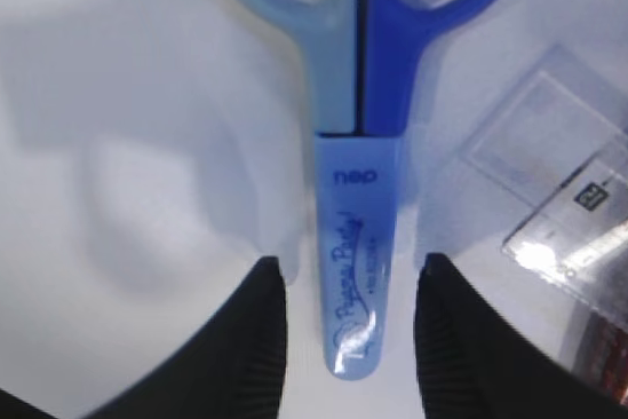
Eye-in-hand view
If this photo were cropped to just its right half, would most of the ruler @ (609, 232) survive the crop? Yes.
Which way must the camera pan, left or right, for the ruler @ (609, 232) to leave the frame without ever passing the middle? Left.
